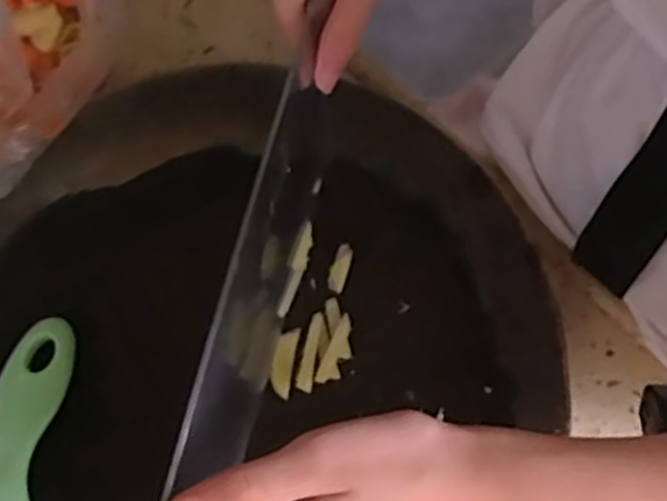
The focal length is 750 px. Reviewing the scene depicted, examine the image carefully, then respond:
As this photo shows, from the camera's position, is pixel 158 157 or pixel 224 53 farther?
pixel 224 53

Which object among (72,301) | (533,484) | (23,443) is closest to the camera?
(533,484)

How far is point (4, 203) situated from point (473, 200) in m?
0.247

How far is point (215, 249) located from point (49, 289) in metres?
0.086

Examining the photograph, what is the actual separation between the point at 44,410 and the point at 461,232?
22.0 centimetres

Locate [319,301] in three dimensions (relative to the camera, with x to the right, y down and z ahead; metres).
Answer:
(-0.007, 0.026, 0.378)

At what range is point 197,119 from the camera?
0.417 meters

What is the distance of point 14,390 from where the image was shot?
360 millimetres

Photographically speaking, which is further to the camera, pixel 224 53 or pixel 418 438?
pixel 224 53

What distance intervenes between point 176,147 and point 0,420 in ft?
0.535

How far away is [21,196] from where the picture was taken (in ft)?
1.336

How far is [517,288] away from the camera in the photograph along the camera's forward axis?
0.371 meters

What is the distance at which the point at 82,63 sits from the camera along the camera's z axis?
0.413 meters

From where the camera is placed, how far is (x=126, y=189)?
410 millimetres

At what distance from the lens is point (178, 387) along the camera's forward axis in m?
0.398

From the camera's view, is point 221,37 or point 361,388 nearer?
point 361,388

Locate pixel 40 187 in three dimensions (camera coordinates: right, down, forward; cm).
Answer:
(-15.7, -3.4, 41.0)

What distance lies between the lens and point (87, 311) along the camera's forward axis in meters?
0.392

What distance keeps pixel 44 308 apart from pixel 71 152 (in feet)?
0.287

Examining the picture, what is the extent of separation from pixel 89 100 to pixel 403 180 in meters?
0.177

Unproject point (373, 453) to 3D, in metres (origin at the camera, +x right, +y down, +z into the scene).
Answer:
(0.014, 0.070, 0.254)

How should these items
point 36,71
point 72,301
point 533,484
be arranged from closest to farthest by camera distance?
point 533,484 < point 72,301 < point 36,71

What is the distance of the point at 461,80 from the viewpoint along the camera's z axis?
133.7cm
